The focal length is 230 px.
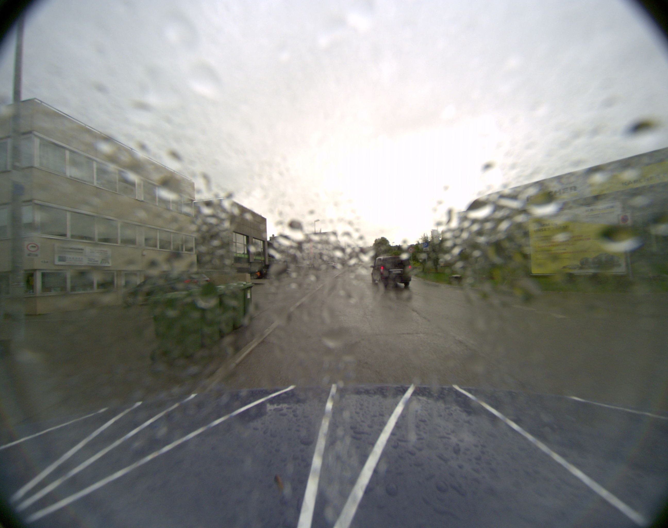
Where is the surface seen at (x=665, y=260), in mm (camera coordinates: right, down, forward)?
(24190, -458, 17175)

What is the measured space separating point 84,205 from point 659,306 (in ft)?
81.2

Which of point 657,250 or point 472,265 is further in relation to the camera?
point 472,265

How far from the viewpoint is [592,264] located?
1237 centimetres

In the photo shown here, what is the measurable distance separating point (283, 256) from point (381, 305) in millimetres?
39078

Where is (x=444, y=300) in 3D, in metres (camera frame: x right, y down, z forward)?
(4.30, 1.35, 9.28)

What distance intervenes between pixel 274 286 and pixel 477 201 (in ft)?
82.4

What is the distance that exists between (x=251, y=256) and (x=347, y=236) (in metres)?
32.4

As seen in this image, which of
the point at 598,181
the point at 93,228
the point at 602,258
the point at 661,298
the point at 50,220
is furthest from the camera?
the point at 598,181

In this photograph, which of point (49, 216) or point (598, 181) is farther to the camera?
point (598, 181)

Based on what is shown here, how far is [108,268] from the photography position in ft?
45.1

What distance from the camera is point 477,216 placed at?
2757 centimetres

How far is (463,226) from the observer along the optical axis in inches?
1403

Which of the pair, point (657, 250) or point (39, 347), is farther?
point (657, 250)

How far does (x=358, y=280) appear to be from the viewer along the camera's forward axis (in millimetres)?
20544

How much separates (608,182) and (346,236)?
146 feet

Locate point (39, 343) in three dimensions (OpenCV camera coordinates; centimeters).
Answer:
(-714, 184, 566)

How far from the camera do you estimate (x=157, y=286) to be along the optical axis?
34.9 ft

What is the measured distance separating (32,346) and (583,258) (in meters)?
21.6

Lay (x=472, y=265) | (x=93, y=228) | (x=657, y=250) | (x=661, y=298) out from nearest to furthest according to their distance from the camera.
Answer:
1. (x=661, y=298)
2. (x=93, y=228)
3. (x=657, y=250)
4. (x=472, y=265)

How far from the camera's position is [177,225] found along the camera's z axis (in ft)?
62.1

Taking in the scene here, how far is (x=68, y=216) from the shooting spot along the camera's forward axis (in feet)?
39.8

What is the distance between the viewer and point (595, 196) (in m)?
19.7
